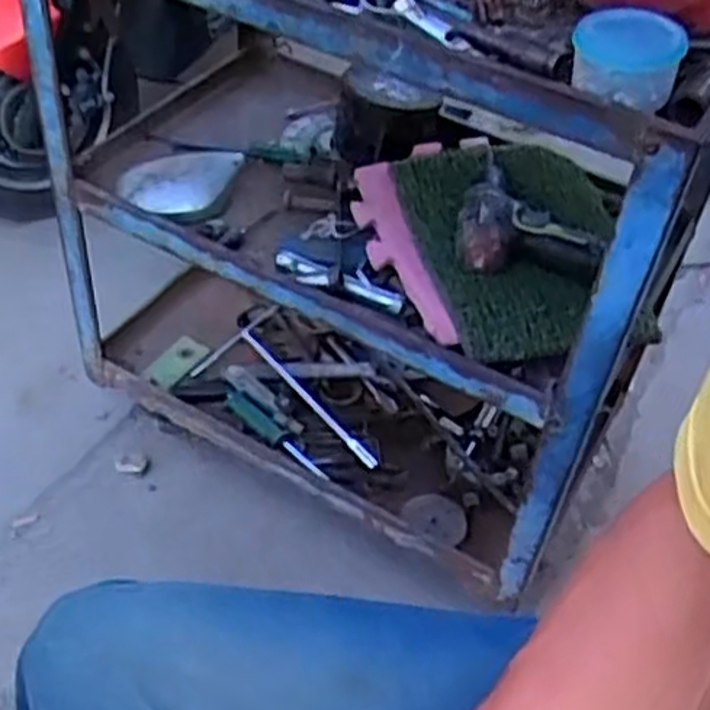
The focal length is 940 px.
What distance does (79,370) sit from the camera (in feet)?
4.401

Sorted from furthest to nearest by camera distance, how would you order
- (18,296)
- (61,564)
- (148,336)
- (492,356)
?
(18,296) > (148,336) > (61,564) > (492,356)

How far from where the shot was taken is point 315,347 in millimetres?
1285

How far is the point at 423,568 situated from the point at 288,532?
16.1 centimetres

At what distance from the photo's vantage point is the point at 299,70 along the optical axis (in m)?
1.181

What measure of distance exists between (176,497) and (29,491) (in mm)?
240

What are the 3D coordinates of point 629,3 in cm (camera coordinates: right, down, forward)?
(21.1, -27.0, 70.4)

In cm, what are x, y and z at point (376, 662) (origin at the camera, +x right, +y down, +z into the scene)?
(1.2, 16.9, 52.4)

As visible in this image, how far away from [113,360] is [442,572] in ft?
1.606

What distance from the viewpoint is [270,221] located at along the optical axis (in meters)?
1.036

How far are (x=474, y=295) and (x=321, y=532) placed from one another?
1.178ft

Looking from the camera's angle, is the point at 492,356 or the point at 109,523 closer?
the point at 492,356

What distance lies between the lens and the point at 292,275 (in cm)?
95.9

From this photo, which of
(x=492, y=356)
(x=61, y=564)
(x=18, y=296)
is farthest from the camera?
(x=18, y=296)

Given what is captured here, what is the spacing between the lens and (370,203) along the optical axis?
39.87 inches

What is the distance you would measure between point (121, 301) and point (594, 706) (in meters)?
0.981

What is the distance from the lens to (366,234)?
0.998 metres

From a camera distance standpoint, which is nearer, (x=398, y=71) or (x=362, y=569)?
(x=398, y=71)

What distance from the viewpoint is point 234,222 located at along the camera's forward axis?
1.016 meters

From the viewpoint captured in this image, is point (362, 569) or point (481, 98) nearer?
point (481, 98)

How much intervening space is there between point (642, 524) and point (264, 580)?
716mm

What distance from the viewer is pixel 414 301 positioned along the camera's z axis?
94.7 cm

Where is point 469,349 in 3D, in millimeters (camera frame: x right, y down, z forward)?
(110, -6, 894)
